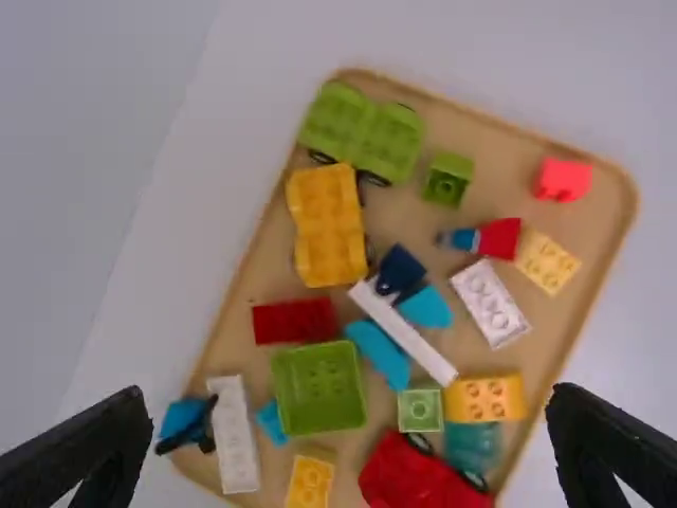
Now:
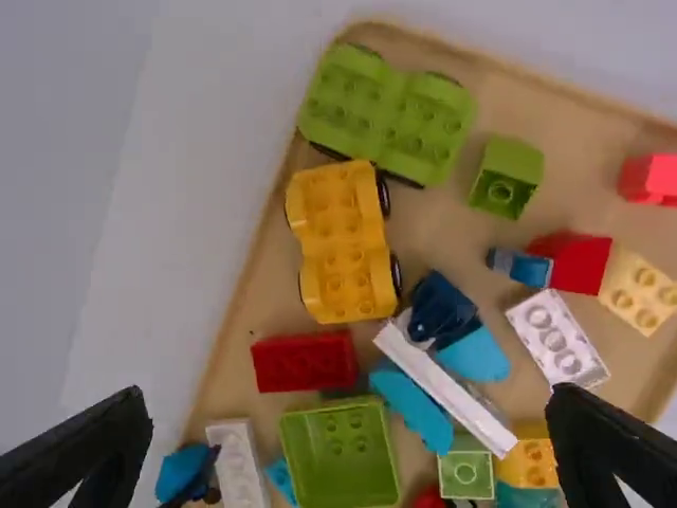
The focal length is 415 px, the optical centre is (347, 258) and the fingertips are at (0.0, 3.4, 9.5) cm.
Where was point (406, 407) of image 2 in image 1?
[373, 351]
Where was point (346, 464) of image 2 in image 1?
[323, 397]
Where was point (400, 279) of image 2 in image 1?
[371, 254]
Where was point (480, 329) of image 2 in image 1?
[431, 287]
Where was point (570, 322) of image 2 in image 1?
[500, 288]
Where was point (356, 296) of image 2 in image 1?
[338, 265]
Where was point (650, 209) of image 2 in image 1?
[552, 203]
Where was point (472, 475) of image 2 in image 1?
[424, 411]
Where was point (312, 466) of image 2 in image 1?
[296, 399]
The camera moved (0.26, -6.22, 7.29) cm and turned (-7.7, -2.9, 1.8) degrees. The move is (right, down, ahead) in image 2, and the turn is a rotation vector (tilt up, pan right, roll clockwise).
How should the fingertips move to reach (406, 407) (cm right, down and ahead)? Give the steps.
Same point in image 1: (373, 351)
Lens distortion: small
With the camera's turn undone = (373, 351) rotated by (7.7, 2.9, -1.8) degrees = (395, 293)
Parallax in y = 293 − 407 = -114 px
Pixels from centre = 293 − 258 = 35 px
Depth = (focal length × move down − pixels from centre × move ahead) / parallax = (415 × (-6.22) − 35 × 7.29) / (-114) = (-2581.3 − 255.15) / (-114) = -2836.45 / (-114) = 24.9 cm
Right of the camera ≈ 3.6 cm
Down from the camera ≈ 9.1 cm
From the fingertips = (right, down, depth) − fingertips = (3.6, 9.1, 24.9) − (0.0, 3.4, 9.5) = (3.6, 5.7, 15.4) cm
Between the fingers? no
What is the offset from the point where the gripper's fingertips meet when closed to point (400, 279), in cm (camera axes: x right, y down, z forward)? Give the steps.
Same point in image 1: (371, 254)
Lens distortion: small
With the camera's turn undone = (371, 254) rotated by (7.7, 2.9, -1.8) degrees = (392, 197)
Parallax in y = 197 − 279 = -82 px
Pixels from centre = 197 − 258 = -61 px
Depth = (focal length × move down − pixels from centre × move ahead) / parallax = (415 × (-6.22) − (-61) × 7.29) / (-82) = (-2581.3 − (-444.69)) / (-82) = -2136.61 / (-82) = 26.1 cm
Right of the camera = (x − centre x) × depth / focal length = (400 − 347) × 26.1 / 415 = 3.3 cm
Down from the camera = (y − centre y) × depth / focal length = (279 − 258) × 26.1 / 415 = 1.3 cm
From the fingertips = (right, down, depth) − fingertips = (3.3, 1.3, 26.1) − (0.0, 3.4, 9.5) = (3.3, -2.1, 16.6) cm
Between the fingers? no
